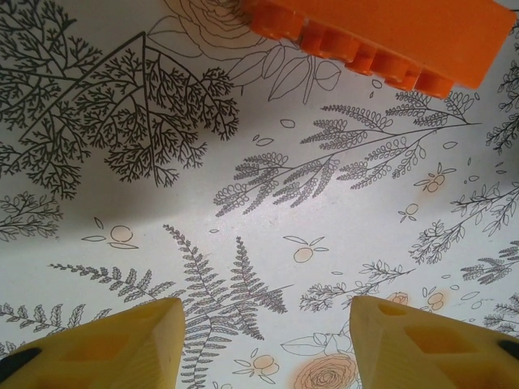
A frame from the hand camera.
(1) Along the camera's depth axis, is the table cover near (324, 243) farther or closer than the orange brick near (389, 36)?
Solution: farther
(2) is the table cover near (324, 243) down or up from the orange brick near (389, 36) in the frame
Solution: down
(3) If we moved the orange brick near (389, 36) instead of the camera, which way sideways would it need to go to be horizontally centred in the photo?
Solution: left
